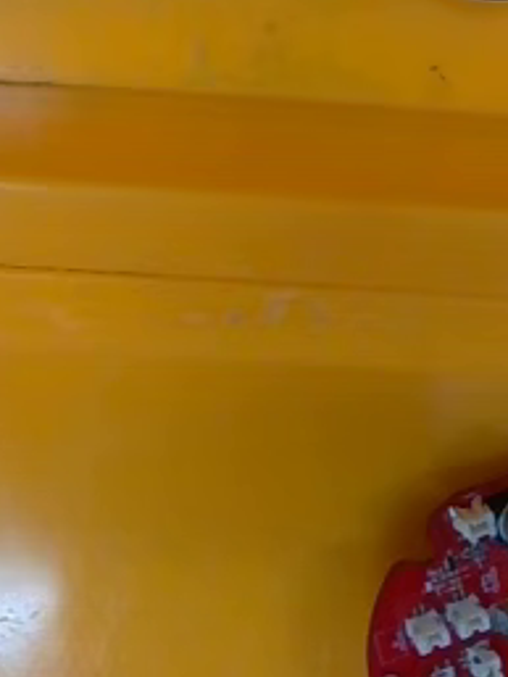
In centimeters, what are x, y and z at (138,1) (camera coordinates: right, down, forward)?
(-2.5, -7.2, 21.6)

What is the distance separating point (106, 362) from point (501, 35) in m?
0.117

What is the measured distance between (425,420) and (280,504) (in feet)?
0.138

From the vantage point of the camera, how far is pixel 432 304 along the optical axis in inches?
7.13

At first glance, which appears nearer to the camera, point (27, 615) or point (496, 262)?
point (496, 262)

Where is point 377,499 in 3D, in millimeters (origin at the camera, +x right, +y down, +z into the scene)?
(31, 40, 272)

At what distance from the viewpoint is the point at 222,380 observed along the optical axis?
0.832 feet

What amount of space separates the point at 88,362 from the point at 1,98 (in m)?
0.068

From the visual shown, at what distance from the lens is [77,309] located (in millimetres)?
174

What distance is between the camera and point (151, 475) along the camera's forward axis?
0.860 feet

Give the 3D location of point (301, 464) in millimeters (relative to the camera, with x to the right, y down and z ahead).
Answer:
(11, 31, 266)

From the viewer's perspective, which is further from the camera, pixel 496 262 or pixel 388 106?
pixel 388 106

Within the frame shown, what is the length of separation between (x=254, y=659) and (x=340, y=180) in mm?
155

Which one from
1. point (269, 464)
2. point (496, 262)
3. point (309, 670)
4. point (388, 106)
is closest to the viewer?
point (496, 262)

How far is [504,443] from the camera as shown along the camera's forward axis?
270 millimetres

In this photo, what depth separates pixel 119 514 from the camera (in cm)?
26.5

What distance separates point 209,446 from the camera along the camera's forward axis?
260 millimetres

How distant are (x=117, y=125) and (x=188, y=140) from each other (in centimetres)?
1.6

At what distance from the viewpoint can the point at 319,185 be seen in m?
0.180

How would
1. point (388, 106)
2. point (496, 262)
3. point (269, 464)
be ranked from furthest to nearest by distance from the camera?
point (269, 464)
point (388, 106)
point (496, 262)

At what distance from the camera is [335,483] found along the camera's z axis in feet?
0.882

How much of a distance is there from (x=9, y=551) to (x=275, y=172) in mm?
135
